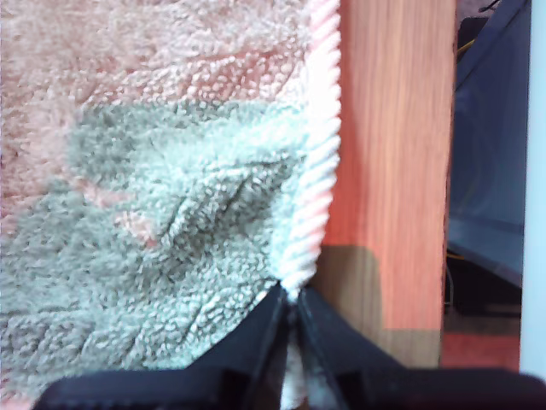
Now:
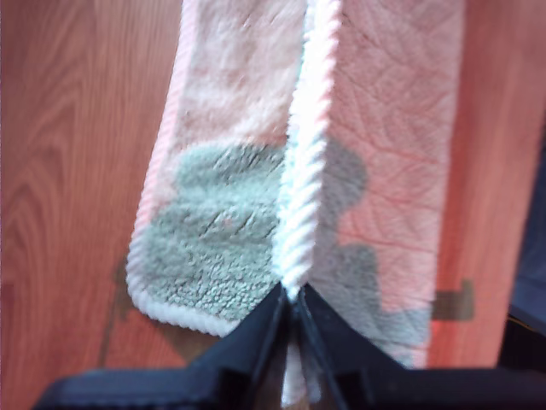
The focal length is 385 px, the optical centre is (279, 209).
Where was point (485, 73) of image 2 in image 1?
out of view
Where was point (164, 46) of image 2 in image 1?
out of view
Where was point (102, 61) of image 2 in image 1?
out of view
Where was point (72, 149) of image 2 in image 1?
out of view
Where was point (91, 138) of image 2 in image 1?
out of view
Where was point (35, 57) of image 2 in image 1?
out of view
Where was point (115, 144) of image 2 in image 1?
out of view
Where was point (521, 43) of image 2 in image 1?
out of view
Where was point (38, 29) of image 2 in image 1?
out of view
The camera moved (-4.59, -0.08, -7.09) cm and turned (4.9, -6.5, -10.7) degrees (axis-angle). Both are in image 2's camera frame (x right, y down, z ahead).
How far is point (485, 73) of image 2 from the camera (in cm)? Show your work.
Match in image 1: out of view, so can't triangulate
Depth ~ 20.1 cm
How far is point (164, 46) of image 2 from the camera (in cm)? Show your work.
Match in image 1: out of view, so can't triangulate
Depth ~ 24.0 cm
